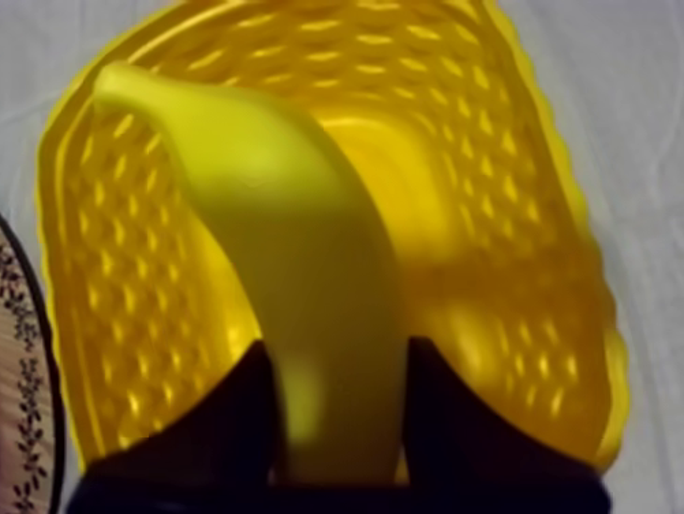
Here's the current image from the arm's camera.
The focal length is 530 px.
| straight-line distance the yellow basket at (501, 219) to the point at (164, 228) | 15.5 centimeters |
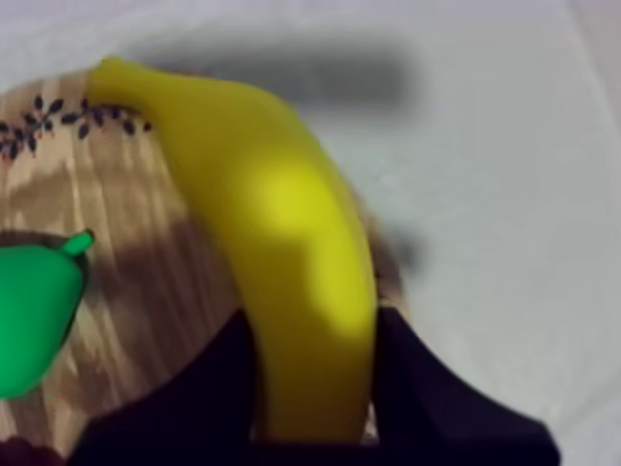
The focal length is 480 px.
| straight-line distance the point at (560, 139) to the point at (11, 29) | 33.1 centimeters |
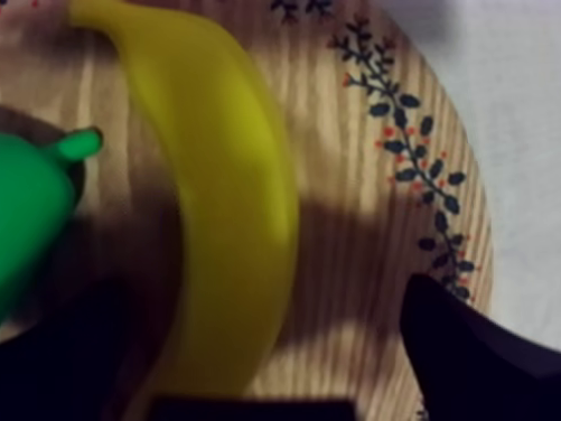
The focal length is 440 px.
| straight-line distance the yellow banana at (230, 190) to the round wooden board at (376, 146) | 5.9 centimeters |
